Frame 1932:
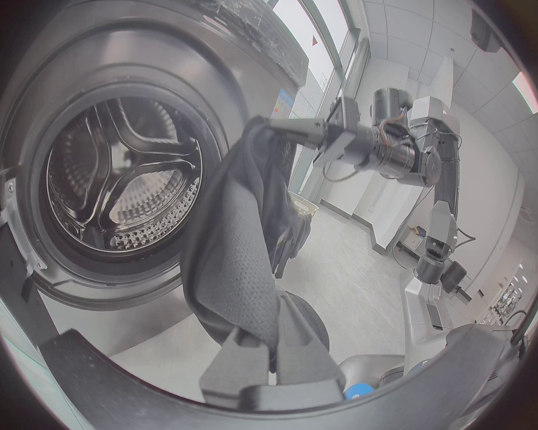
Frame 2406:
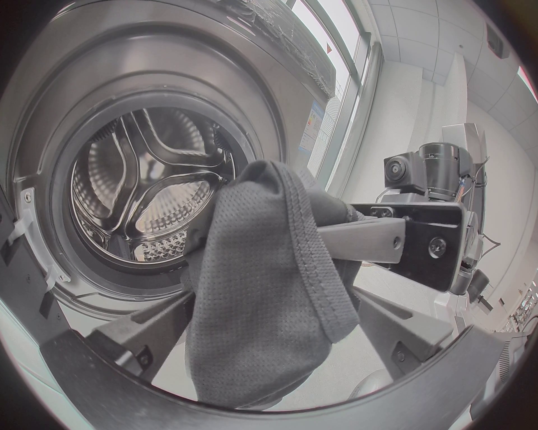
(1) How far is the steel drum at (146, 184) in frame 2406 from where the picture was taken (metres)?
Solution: 0.33 meters
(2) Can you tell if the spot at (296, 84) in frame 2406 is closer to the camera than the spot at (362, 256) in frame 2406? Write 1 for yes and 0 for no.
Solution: 0
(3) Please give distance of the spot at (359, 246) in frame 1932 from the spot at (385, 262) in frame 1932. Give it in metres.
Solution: 0.37 meters
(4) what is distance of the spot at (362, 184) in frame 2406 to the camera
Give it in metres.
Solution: 1.89 meters
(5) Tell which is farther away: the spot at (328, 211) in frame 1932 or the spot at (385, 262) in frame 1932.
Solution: The spot at (328, 211) in frame 1932
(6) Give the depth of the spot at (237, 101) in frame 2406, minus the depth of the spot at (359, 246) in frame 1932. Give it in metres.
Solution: -1.28 meters
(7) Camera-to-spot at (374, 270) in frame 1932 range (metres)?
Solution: 1.10 meters
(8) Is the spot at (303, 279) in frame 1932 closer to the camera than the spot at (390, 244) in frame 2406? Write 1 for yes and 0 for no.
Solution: 0
